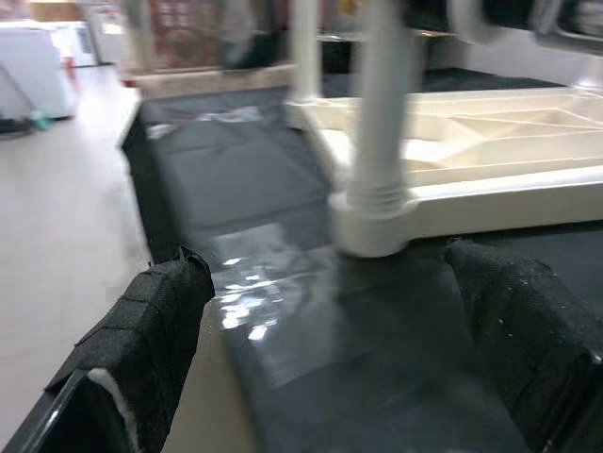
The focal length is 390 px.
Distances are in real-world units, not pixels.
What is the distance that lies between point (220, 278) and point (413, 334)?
13.4 centimetres

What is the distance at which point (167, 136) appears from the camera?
1.842ft

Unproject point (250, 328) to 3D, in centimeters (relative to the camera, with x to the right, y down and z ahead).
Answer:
(-3.1, 6.2, 22.8)

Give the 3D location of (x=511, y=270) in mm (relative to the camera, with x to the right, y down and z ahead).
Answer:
(43, 10, 78)

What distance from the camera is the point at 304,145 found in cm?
50.4

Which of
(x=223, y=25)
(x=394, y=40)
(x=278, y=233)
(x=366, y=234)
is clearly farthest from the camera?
(x=223, y=25)

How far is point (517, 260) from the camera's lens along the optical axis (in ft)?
0.26

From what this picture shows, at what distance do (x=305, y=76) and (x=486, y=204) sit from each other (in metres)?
0.32

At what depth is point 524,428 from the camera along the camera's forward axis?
0.07m

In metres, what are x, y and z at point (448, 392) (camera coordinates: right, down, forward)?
(0.070, 0.082, 0.185)

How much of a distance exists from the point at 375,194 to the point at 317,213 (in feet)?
0.35

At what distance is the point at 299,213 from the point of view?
0.35 metres

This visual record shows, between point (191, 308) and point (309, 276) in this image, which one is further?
point (309, 276)

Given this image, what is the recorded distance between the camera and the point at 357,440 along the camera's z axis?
0.17 m

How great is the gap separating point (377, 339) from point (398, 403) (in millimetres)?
41

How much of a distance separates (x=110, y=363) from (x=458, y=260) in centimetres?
8.2

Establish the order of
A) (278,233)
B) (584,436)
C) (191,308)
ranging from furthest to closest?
(278,233) → (191,308) → (584,436)

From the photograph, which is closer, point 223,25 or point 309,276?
point 309,276

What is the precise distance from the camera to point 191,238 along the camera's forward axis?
32.3cm

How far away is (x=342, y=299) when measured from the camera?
247mm

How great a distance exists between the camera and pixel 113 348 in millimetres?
63

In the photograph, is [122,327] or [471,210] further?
[471,210]

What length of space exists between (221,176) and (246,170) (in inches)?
1.14
